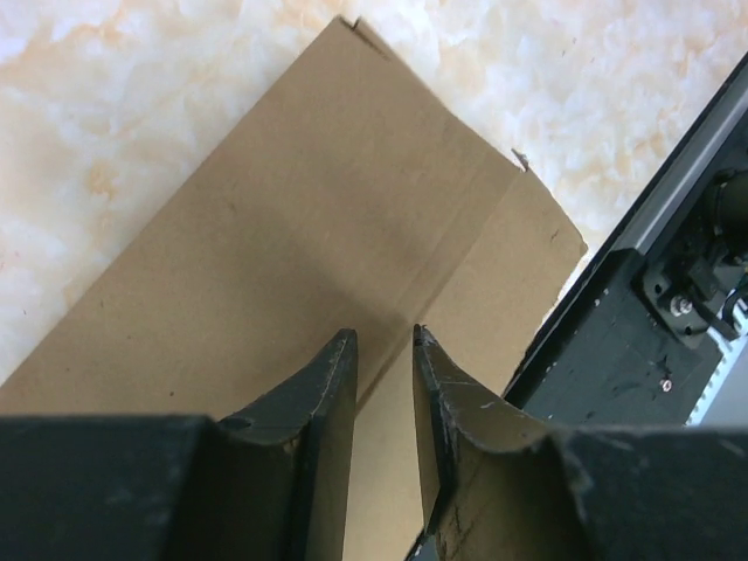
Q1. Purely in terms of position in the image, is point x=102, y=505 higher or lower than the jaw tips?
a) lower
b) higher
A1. a) lower

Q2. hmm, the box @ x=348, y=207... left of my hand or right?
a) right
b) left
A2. b) left

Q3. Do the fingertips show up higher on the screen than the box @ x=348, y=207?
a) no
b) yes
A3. a) no

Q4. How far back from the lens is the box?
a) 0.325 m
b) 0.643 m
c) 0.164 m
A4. c) 0.164 m

